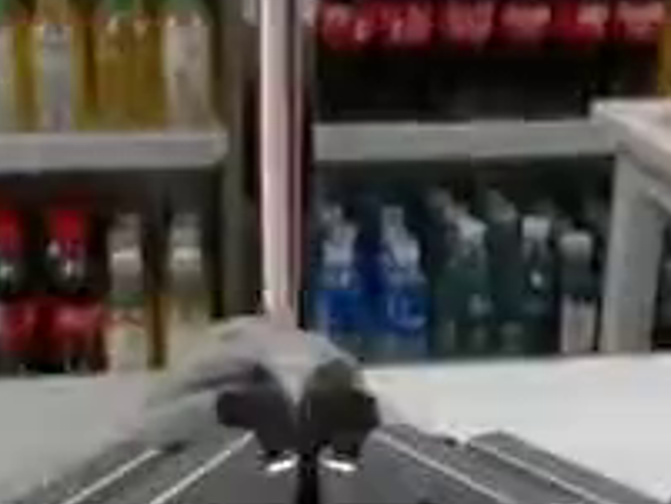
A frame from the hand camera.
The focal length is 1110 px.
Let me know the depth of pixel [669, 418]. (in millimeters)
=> 511 mm
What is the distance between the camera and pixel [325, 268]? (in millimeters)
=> 1324 mm
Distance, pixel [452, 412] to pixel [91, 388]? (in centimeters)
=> 16.5 cm
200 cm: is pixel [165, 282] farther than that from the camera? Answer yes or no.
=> no
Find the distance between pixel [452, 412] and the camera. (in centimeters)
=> 50.6 cm
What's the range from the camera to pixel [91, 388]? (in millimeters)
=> 511 mm
